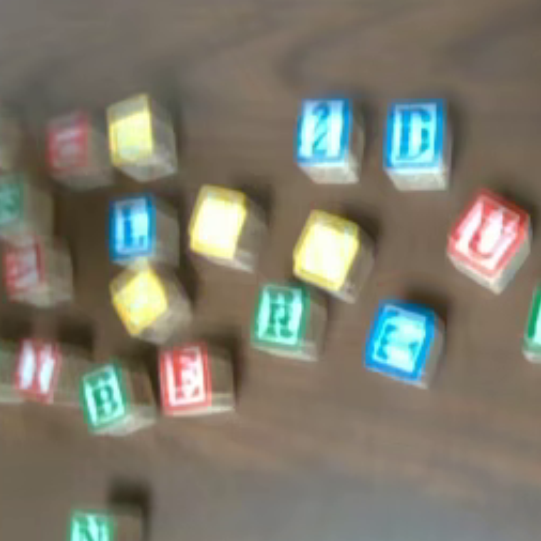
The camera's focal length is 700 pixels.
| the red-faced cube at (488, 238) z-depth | 14 in |
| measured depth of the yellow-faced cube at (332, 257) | 15 in |
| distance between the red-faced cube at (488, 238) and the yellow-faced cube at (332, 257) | 3 in |
